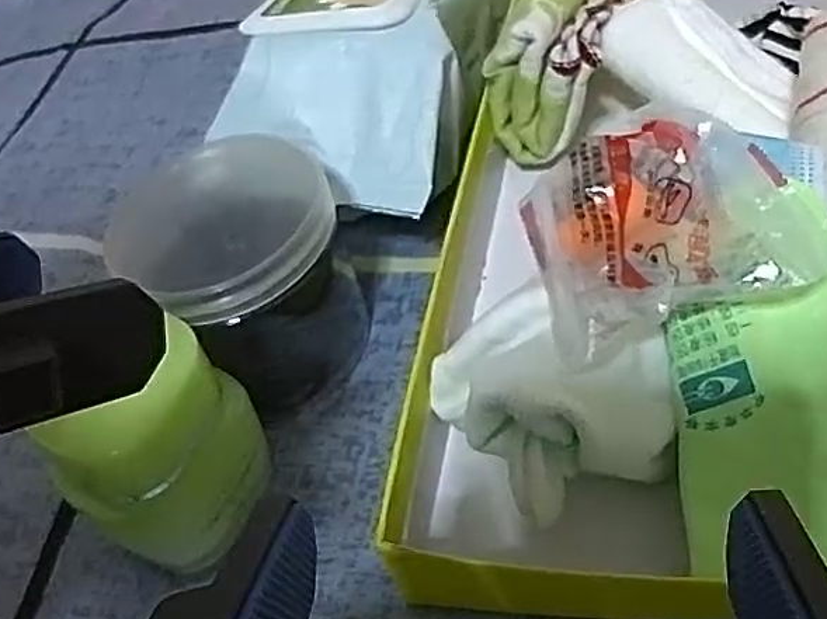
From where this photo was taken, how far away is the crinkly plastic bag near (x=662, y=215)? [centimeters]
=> 21.2
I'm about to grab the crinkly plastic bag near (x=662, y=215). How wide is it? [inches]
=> 1.9
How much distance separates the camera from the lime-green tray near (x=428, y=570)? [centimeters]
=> 19.2
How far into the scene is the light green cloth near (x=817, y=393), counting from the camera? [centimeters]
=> 20.2
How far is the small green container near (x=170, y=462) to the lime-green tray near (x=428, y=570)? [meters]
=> 0.067
